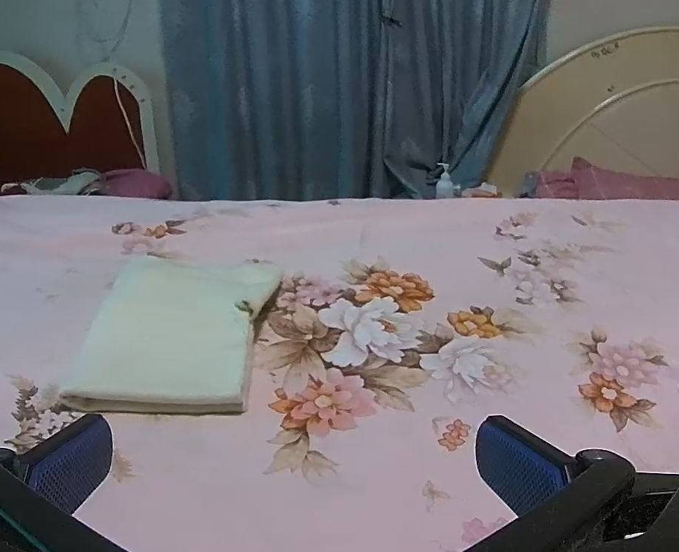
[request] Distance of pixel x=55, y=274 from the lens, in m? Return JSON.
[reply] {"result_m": 0.719}
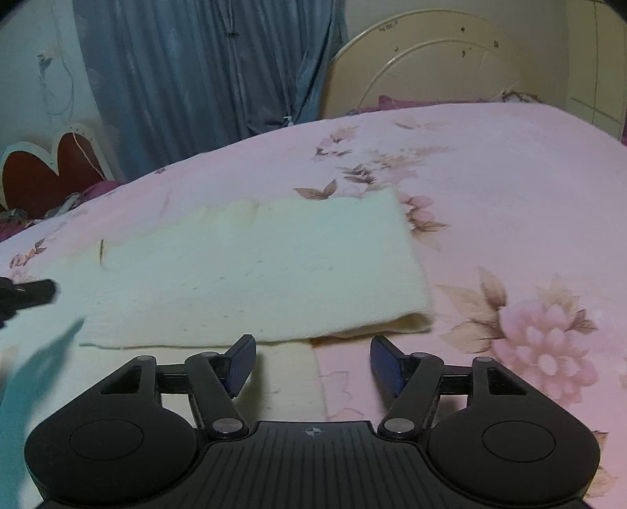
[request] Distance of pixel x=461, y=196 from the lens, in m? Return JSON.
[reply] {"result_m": 0.260}
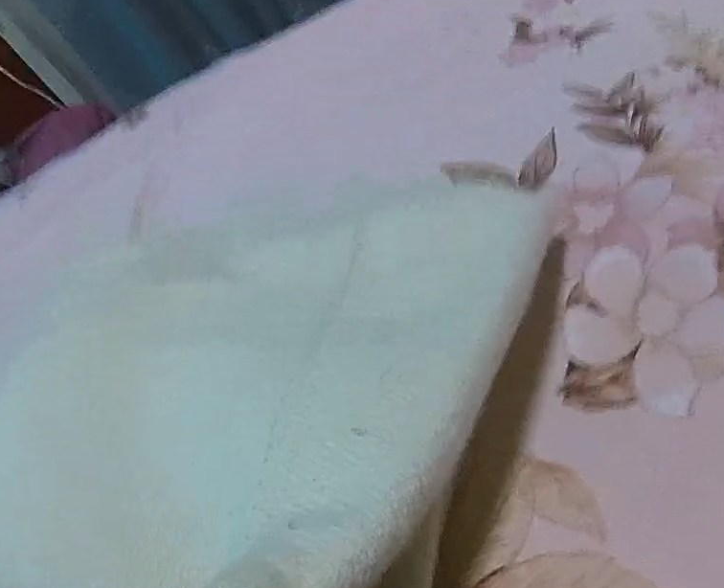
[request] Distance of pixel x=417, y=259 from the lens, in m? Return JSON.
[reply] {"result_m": 0.190}
